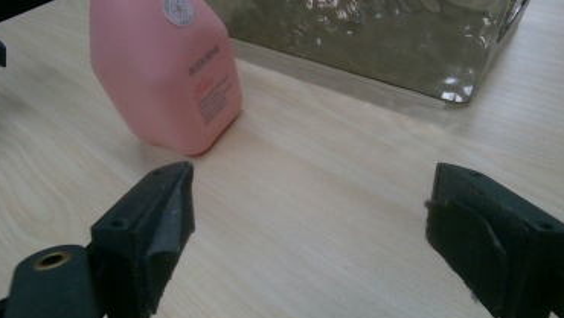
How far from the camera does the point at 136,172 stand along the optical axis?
22.5 cm

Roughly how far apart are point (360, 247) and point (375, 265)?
0.038 ft

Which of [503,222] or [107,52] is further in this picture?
[107,52]

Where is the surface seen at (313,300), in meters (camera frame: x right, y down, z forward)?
(0.015, 0.067, 0.155)

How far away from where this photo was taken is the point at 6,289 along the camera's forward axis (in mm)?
178

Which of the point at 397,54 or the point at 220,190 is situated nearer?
the point at 220,190

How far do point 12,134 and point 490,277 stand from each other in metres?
0.338

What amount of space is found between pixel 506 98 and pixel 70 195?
0.305m

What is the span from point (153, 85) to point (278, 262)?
11.5cm

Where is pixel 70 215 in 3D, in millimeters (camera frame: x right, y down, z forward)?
(-133, 36, 207)

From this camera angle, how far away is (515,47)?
0.879ft

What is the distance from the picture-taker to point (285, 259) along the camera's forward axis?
6.72 inches

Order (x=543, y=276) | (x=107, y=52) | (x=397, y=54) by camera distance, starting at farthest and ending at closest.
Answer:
(x=397, y=54), (x=107, y=52), (x=543, y=276)

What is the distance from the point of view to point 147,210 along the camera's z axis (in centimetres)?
7.1

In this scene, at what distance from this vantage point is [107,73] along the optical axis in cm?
18.6

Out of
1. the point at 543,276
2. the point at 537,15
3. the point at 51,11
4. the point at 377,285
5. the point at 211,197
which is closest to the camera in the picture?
the point at 543,276

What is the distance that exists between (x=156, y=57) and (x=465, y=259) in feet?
0.534

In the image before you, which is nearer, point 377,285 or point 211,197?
point 377,285

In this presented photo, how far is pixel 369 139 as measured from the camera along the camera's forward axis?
0.220 m

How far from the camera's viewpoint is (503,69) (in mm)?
252

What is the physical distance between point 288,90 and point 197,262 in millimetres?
151

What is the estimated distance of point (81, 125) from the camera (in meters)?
0.269

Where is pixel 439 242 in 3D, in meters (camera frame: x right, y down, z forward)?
(0.044, 0.023, 0.093)
